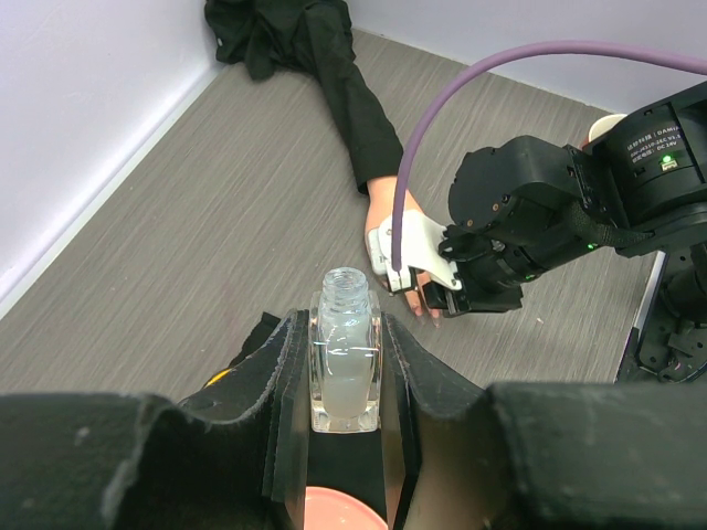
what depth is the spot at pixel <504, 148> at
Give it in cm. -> 26.6 cm
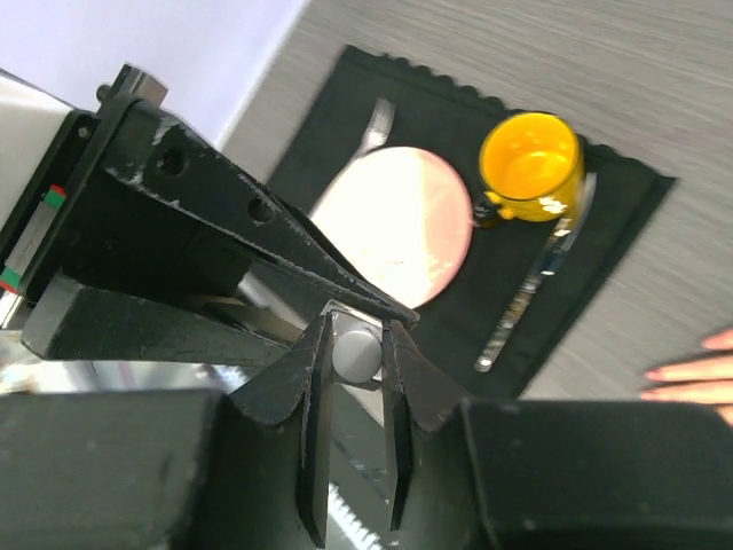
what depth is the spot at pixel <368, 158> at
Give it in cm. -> 59.0 cm
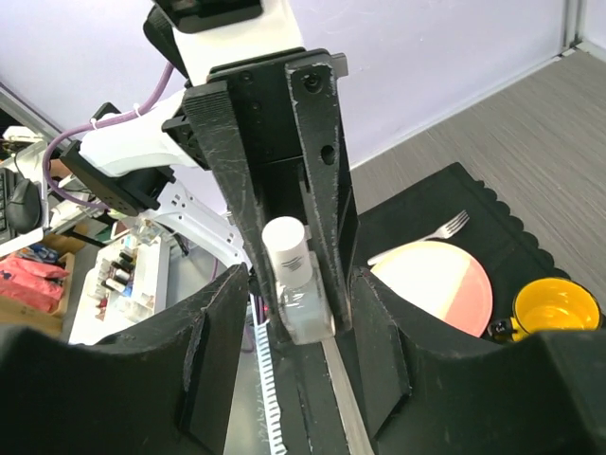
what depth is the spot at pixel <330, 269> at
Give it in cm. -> 17.1 cm
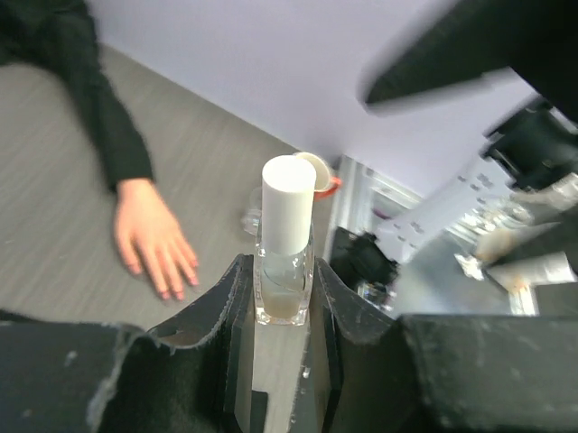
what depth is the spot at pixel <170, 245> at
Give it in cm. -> 51.2 cm
